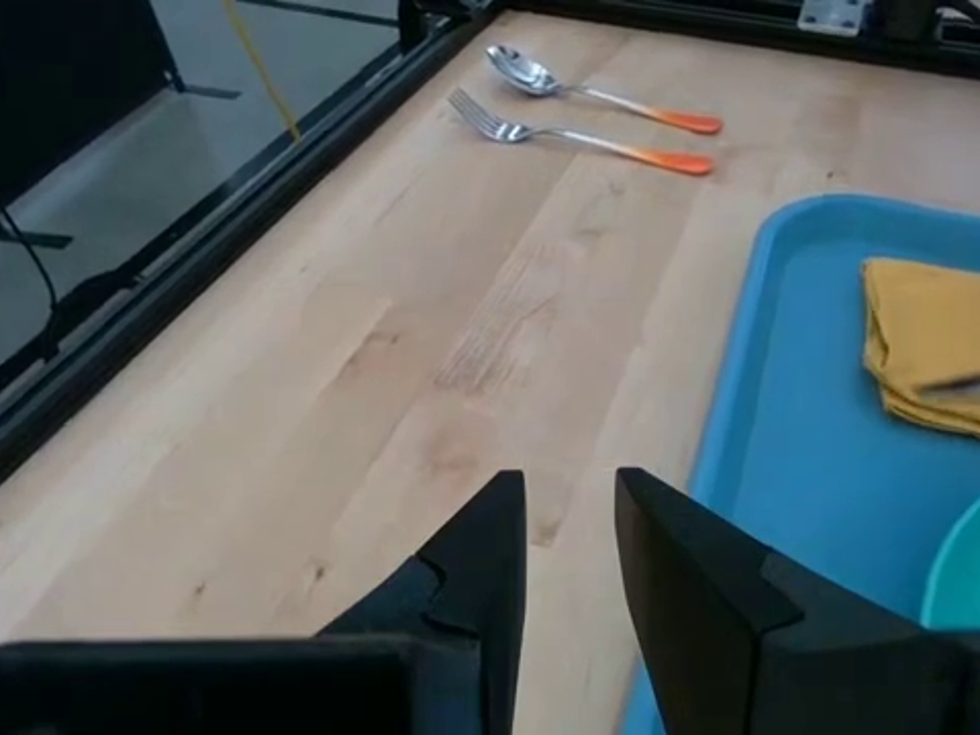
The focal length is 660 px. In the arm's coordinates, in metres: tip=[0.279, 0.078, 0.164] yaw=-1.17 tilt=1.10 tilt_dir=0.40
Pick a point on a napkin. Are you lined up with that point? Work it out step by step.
Napkin: at (960, 323)
Where the gripper would land if lowered straight down: below the picture
Gap right in the picture ~ 0.237 m
Gap up in the picture ~ 0.203 m
Picture right, in the arm's axes = (cos(yaw), sin(yaw)) = (cos(-1.17), sin(-1.17)) = (0.390, -0.921)
Picture up, in the arm's axes = (-sin(yaw), cos(yaw)) = (0.921, 0.390)
Move = gap right * picture right + gap up * picture up = 0.237 * (0.390, -0.921) + 0.203 * (0.921, 0.390) = (0.279, -0.139) m
Goal = tip + move = (0.279, 0.078) + (0.279, -0.139) = (0.558, -0.061) m
Distance to move = sqrt(0.279**2 + (-0.139)**2) = 0.312 m
Lined up (within 0.02 m)? 0.312 >= 0.02, so no
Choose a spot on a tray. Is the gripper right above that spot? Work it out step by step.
Tray: at (848, 482)
Where the gripper would land if lowered straight down: below the picture
Gap right in the picture ~ 0.151 m
Gap up in the picture ~ 0.112 m
Picture right, in the arm's axes = (cos(yaw), sin(yaw)) = (cos(-1.17), sin(-1.17)) = (0.390, -0.921)
Picture up, in the arm's axes = (-sin(yaw), cos(yaw)) = (0.921, 0.390)
Move = gap right * picture right + gap up * picture up = 0.151 * (0.390, -0.921) + 0.112 * (0.921, 0.390) = (0.162, -0.095) m
Goal = tip + move = (0.279, 0.078) + (0.162, -0.095) = (0.441, -0.017) m
Distance to move = sqrt(0.162**2 + (-0.095)**2) = 0.188 m
Lined up (within 0.02 m)? 0.188 >= 0.02, so no
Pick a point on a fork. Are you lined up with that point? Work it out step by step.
Fork: at (507, 131)
Where the gripper would land if lowered straight down: below the picture
Gap right in the picture ~ -0.008 m
Gap up in the picture ~ 0.424 m
Picture right, in the arm's axes = (cos(yaw), sin(yaw)) = (cos(-1.17), sin(-1.17)) = (0.390, -0.921)
Picture up, in the arm's axes = (-sin(yaw), cos(yaw)) = (0.921, 0.390)
Move = gap right * picture right + gap up * picture up = -0.008 * (0.390, -0.921) + 0.424 * (0.921, 0.390) = (0.387, 0.173) m
Goal = tip + move = (0.279, 0.078) + (0.387, 0.173) = (0.666, 0.251) m
Distance to move = sqrt(0.387**2 + 0.173**2) = 0.424 m
Lined up (within 0.02 m)? 0.424 >= 0.02, so no
